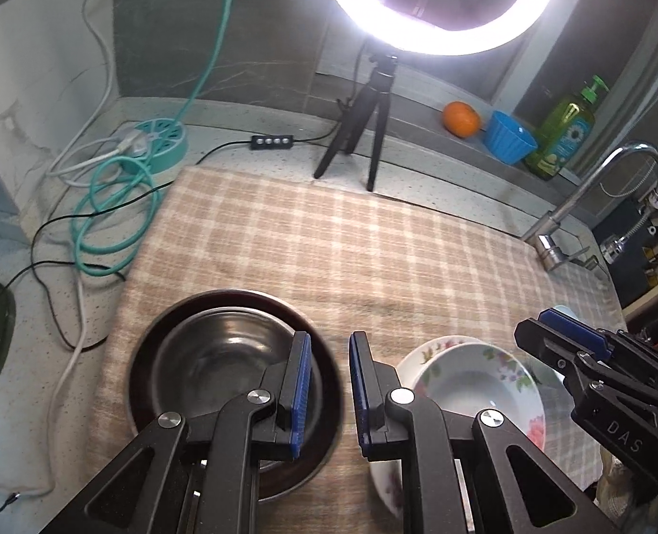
Compute the depth difference, the point at (198, 201) minus the point at (531, 380).
Around 0.075m deeper.
Who is nearer to the camera, the point at (369, 479) or the point at (277, 127)?
Pretty sure it's the point at (369, 479).
which of the point at (429, 334) and the point at (178, 159) does the camera see from farther away
The point at (178, 159) is farther.
camera to the point at (361, 279) distance pls
I'd estimate 0.311m.
Not the pixel distance, the real one: how far is the point at (429, 334) from the point at (369, 479)?
Straight line: 0.162m.
